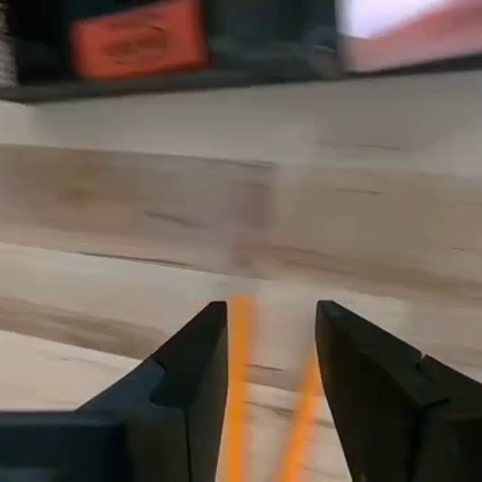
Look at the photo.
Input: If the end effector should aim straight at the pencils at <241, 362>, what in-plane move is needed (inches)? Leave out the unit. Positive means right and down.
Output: [-0.4, +2.0]
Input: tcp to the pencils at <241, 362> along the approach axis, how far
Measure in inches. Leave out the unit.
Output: 1.9
